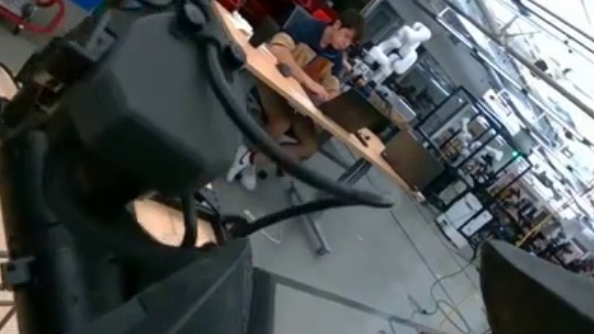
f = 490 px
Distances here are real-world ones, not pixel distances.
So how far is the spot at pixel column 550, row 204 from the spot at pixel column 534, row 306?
5.33 meters
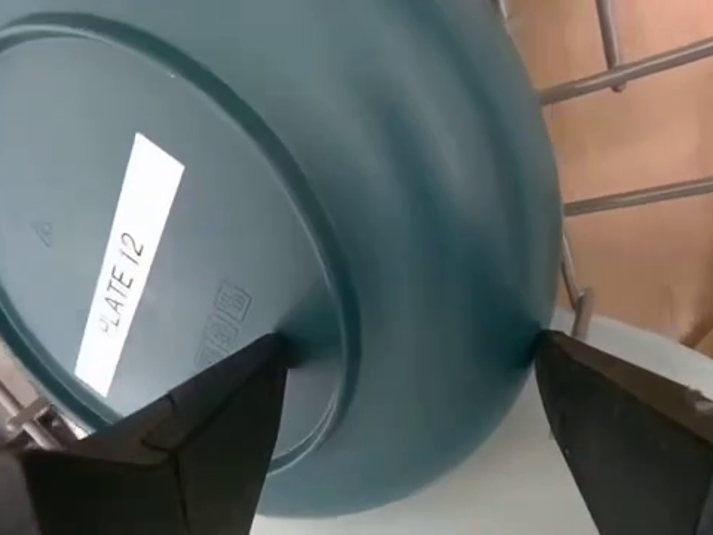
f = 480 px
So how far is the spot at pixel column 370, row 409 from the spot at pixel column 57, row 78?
0.10 meters
